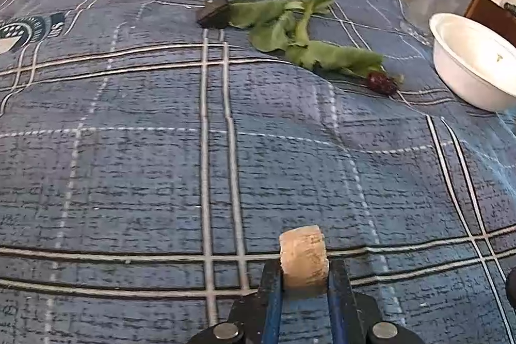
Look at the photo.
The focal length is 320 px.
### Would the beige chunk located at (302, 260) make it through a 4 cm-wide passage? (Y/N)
Y

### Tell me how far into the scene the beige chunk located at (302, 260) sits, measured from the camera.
Approximately 0.115 m

